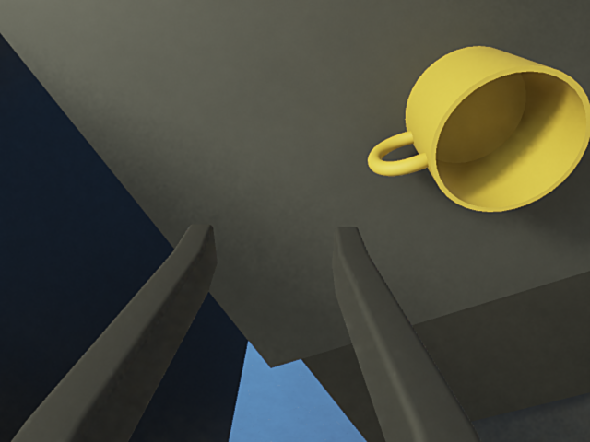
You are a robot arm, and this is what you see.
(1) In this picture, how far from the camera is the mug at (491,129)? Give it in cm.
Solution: 30.6
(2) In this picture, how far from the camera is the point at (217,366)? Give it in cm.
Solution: 75.8
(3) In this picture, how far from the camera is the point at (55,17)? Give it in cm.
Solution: 28.4
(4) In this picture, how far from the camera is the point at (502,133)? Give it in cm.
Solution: 30.7
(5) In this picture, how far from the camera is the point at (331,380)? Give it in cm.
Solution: 48.2
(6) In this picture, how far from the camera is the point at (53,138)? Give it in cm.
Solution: 62.2
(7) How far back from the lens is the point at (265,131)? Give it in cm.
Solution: 32.0
